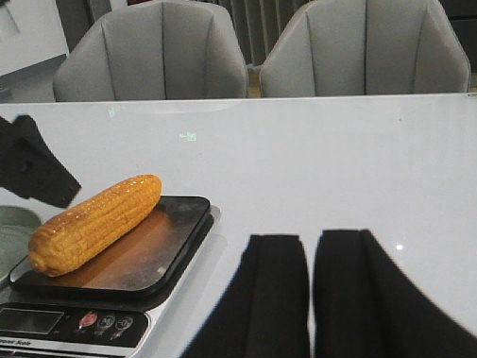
Q1. What does the corn measure across? (in millimetres)
A1. 45 mm

Q2. Please tell me how long the corn is. (in millimetres)
A2. 133 mm

Q3. what is distance of the corn to the camera
(in millimetres)
A3. 392 mm

Q4. What's the depth to the scale? (in millimetres)
A4. 394 mm

